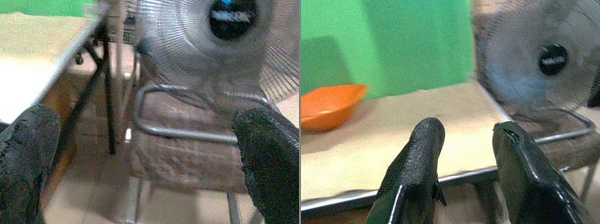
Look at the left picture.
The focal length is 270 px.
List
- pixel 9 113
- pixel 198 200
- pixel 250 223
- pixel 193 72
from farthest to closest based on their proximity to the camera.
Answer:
1. pixel 198 200
2. pixel 250 223
3. pixel 193 72
4. pixel 9 113

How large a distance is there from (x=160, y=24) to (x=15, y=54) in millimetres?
313

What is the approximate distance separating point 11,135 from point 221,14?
549 millimetres

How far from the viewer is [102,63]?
2.478 ft

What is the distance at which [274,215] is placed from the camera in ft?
0.266

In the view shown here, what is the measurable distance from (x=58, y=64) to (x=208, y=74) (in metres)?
0.385

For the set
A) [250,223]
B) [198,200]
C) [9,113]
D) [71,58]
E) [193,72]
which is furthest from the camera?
[198,200]

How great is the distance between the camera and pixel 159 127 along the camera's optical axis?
706 millimetres

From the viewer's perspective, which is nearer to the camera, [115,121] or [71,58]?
[71,58]

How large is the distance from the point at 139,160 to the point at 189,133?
0.489 ft

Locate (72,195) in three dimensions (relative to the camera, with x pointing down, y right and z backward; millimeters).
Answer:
(305, -278, -970)

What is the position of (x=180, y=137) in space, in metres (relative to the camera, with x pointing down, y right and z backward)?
(0.065, 0.076, -0.686)

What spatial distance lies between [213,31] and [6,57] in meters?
0.405

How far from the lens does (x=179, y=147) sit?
68.3 centimetres

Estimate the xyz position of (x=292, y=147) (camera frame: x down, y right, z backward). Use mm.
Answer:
(9, 37, -73)

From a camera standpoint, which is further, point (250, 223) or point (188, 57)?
point (250, 223)

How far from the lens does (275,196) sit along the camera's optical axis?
0.080 meters

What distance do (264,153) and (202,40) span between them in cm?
53.6

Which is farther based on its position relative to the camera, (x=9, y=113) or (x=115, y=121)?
(x=115, y=121)

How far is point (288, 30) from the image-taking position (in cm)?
54.0

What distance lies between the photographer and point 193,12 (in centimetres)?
56.0

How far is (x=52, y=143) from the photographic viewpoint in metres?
0.090

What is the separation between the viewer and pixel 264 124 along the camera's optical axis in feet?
0.279
